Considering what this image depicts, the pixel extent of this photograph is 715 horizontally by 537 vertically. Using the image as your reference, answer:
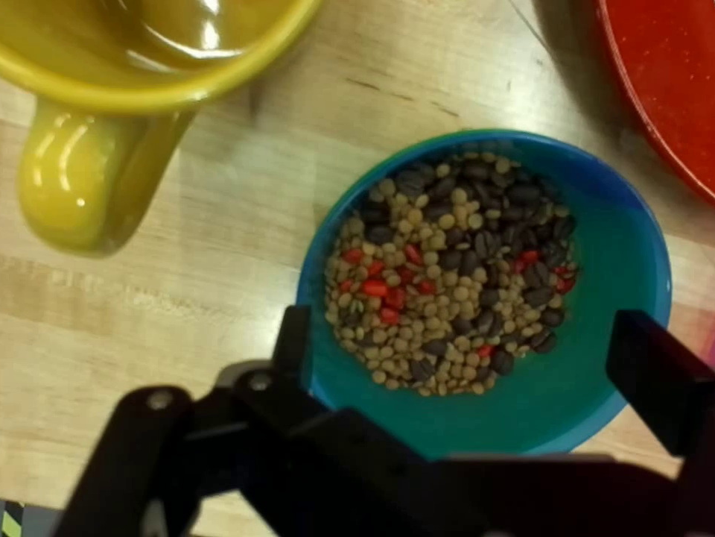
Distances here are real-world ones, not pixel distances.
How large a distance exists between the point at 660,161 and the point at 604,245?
4.6 cm

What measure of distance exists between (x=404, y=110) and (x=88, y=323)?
0.155m

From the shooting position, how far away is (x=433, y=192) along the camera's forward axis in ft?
0.626

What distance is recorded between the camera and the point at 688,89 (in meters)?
0.187

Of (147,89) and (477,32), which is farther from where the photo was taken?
(477,32)

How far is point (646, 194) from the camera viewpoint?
22.0cm

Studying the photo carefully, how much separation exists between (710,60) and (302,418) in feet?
0.621

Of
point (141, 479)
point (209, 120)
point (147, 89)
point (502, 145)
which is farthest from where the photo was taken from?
point (209, 120)

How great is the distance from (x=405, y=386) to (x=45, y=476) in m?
0.173

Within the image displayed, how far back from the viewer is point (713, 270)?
0.231 meters

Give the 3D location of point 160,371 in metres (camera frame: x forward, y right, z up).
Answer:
(0.238, -0.085, -0.045)

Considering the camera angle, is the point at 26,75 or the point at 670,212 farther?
the point at 670,212

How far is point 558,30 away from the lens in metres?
0.198

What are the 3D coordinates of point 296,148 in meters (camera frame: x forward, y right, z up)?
(0.208, -0.023, 0.046)

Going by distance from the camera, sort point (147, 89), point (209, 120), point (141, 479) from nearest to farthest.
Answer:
point (141, 479)
point (147, 89)
point (209, 120)

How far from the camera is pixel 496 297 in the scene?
0.680 feet

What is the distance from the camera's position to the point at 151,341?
9.16 inches

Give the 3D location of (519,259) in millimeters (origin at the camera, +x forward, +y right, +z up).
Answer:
(208, 62, 4)

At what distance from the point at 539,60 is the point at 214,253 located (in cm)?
14.5

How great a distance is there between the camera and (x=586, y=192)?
7.53 inches

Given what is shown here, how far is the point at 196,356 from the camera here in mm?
236

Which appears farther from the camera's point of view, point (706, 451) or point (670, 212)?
point (670, 212)

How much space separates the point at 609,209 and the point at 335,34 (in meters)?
0.115
